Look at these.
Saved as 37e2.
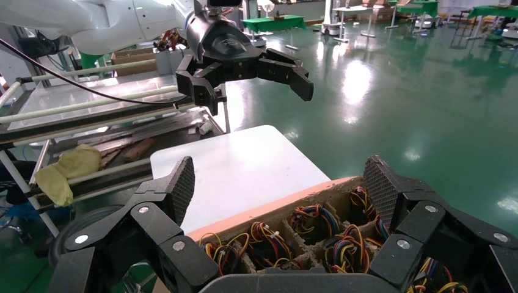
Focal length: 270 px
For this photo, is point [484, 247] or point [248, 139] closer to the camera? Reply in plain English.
Point [484, 247] is the nearer one.
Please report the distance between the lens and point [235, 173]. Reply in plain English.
Close to 36.4in.
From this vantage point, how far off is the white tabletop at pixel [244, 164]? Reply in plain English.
It's 38.1in away.
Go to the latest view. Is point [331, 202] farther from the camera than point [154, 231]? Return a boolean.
True
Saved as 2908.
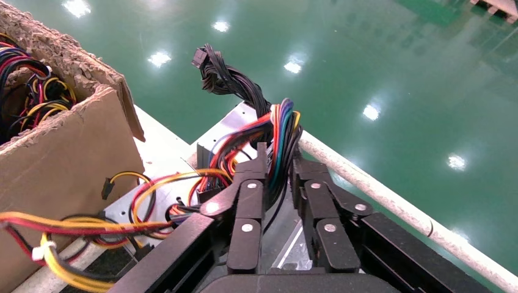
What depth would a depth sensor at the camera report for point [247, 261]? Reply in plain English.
Roughly 2.9in.
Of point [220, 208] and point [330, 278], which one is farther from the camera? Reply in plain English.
Point [220, 208], by depth.
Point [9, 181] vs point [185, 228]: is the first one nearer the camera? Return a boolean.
False
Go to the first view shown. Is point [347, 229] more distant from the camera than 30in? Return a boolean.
False
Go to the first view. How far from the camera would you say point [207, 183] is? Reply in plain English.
About 34.9in from the camera.
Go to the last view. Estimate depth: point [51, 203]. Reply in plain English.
Estimated at 9.2in.
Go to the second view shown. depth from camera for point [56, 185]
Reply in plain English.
Approximately 9.1in.
